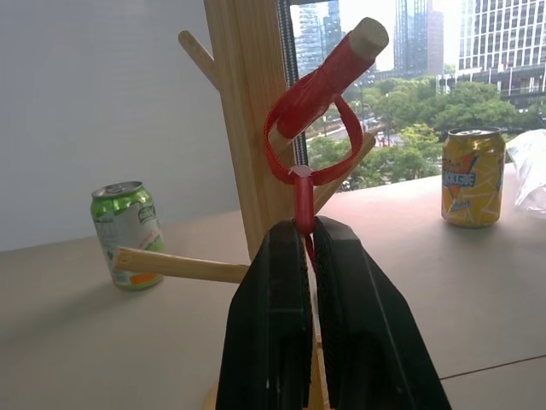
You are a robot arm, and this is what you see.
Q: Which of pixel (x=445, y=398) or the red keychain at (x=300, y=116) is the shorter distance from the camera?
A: pixel (x=445, y=398)
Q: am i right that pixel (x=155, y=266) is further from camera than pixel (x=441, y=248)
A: no
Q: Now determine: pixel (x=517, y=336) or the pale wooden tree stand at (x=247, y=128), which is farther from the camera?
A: pixel (x=517, y=336)
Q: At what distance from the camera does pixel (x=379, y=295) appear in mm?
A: 67 mm
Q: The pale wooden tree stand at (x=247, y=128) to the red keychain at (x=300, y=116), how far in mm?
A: 26 mm
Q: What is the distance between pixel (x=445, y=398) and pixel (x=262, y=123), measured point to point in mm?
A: 111 mm
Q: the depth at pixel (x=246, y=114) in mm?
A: 134 mm
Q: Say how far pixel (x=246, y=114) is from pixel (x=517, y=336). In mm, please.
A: 260 mm
